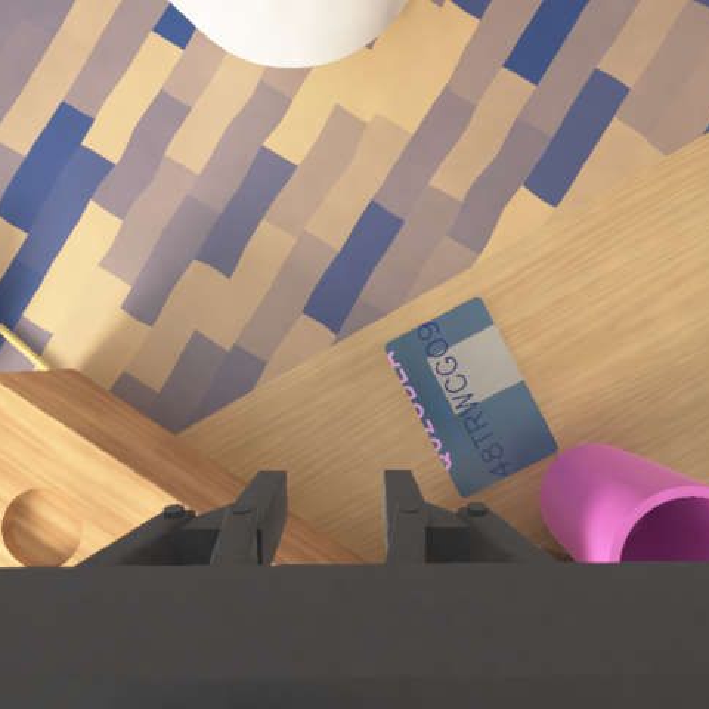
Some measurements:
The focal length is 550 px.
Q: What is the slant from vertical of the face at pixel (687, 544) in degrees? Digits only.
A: 0
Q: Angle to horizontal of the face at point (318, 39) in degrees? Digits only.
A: 79
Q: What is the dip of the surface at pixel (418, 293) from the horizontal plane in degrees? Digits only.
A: 5
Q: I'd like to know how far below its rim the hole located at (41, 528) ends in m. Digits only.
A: 0.006
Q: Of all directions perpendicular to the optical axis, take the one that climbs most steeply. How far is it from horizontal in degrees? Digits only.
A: 4
